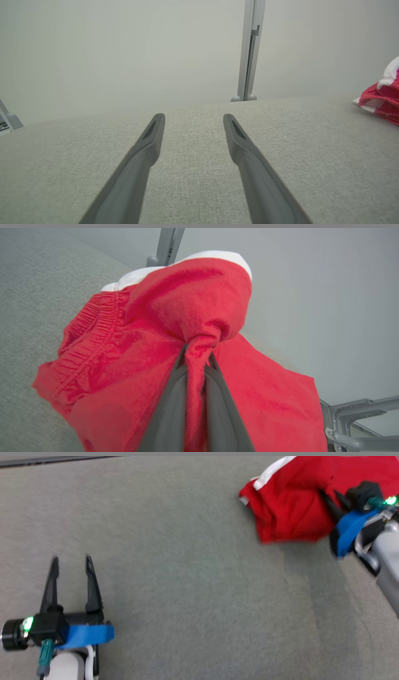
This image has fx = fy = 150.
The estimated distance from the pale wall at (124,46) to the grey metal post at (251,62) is 46cm.
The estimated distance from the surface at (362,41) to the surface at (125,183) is 89cm.
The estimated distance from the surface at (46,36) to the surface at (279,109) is 72cm.
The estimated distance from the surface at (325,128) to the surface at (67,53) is 73cm.
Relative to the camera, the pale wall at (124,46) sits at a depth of 51cm.
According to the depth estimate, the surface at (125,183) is 6cm from the camera.
